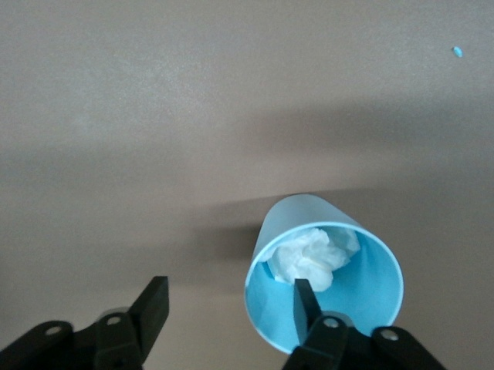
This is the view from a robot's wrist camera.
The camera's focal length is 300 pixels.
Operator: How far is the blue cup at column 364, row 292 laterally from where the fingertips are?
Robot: right: 7.7 cm
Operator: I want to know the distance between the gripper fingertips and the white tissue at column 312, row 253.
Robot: 5.7 cm
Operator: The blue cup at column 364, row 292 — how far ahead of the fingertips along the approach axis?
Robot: 0.8 cm
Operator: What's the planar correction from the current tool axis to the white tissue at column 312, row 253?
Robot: right: 4.9 cm and up: 2.0 cm
